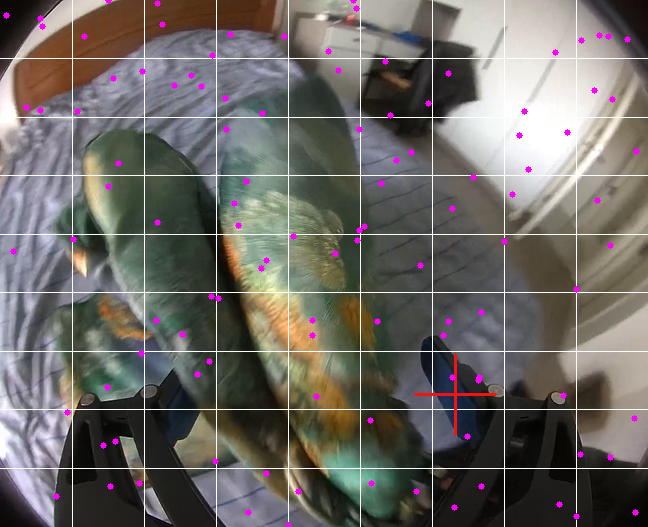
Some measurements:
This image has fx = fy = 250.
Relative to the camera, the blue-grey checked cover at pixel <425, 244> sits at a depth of 402 mm.
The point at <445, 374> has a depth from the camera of 79 mm.
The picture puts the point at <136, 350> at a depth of 209 mm.
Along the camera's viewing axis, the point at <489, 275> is 395 mm out.
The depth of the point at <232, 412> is 67 mm.
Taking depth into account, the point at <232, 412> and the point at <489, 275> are 475 mm apart.
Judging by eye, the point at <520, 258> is 1382 mm from the camera.
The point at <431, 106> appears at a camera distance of 1400 mm.
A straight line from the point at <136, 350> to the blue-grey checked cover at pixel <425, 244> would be 446 mm long.
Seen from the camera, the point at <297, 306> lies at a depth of 79 mm.
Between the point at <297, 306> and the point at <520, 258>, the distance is 1926 mm.
